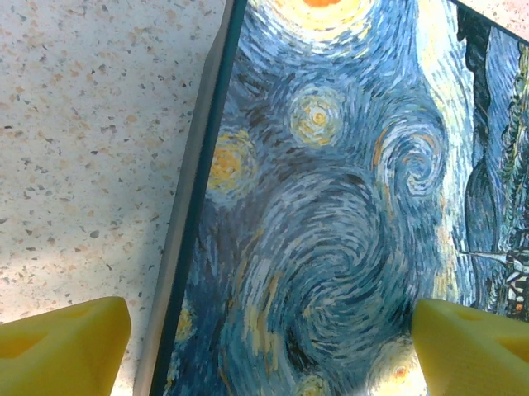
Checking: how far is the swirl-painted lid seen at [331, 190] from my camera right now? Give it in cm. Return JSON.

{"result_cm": 8.2}

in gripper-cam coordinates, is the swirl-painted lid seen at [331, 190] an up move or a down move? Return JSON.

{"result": "up"}

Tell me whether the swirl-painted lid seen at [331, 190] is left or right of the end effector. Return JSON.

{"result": "right"}

